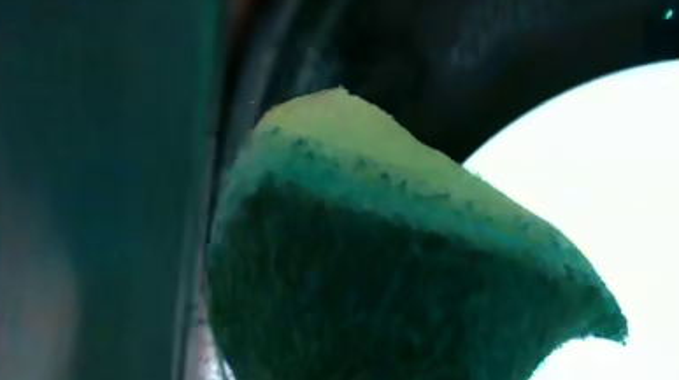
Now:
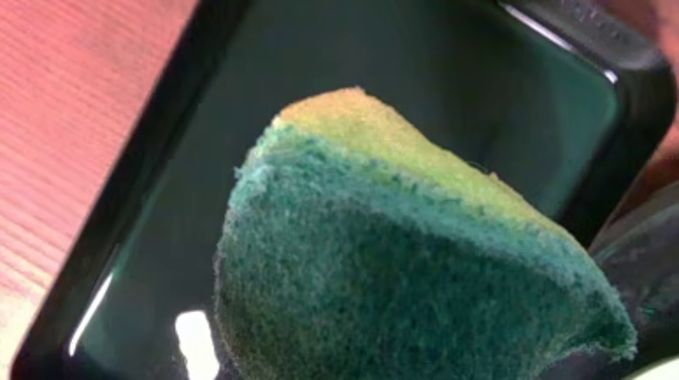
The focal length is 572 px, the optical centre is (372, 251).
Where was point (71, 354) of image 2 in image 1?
out of view
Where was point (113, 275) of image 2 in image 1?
out of view
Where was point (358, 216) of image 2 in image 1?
moved
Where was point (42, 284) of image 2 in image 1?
out of view
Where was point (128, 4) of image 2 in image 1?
out of view
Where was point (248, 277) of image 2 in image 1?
on the gripper
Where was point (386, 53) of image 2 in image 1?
out of view
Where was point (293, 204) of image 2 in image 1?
moved
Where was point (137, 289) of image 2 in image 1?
out of view
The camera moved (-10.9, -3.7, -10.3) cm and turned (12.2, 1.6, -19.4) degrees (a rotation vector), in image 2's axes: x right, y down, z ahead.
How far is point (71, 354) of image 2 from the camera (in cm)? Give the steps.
In image 1: out of view, so can't triangulate
Depth ≈ 27.4 cm
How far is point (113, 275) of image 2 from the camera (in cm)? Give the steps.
In image 1: out of view, so can't triangulate
Depth ≈ 26.9 cm
